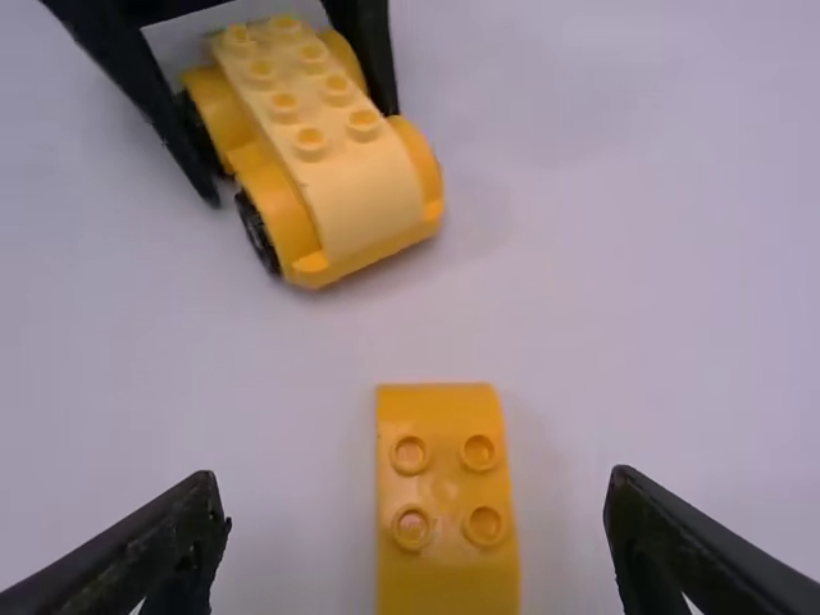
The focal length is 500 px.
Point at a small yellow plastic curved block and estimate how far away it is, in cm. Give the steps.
Position in the image: (446, 501)
Edges: (377, 499), (511, 499)
Apparent span = 511 - 377 = 134 px
Physical span ≈ 3.0 cm
Distance = focal length * physical span / apparent span = 500 * 3.0 / 134 = 11.2 cm
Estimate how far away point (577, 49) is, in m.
0.231
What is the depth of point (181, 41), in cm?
21.2
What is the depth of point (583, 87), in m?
0.219
